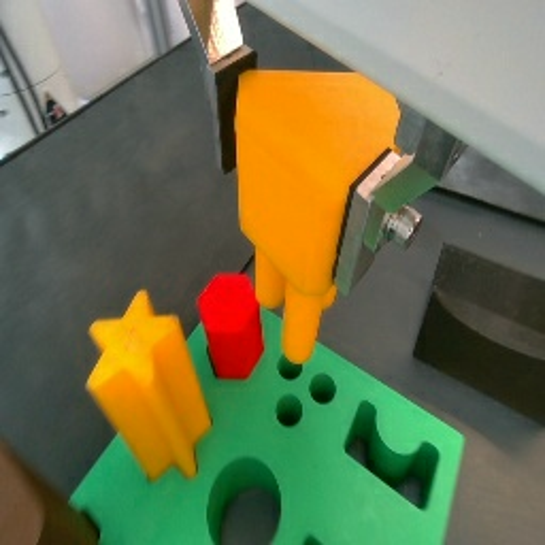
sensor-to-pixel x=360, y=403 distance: 0.270 m.
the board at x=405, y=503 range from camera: 0.227 m.
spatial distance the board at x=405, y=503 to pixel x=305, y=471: 0.070 m.
